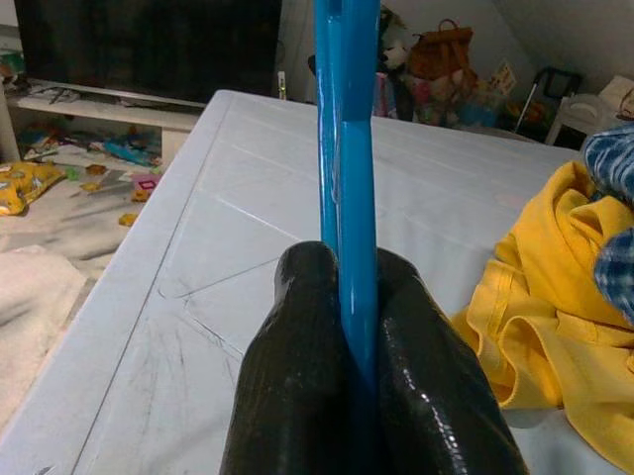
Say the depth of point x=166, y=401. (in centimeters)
It's roughly 16.6 centimeters from the lens.
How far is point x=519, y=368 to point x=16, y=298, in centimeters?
Roughly 136.8 centimeters in a straight line.
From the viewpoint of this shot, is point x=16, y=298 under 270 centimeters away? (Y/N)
Y
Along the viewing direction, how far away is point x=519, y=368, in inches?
Roughly 7.6 inches.
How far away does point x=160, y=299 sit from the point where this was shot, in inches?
Close to 8.6 inches.
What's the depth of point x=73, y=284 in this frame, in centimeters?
The camera is 124.2 centimeters from point x=73, y=284.
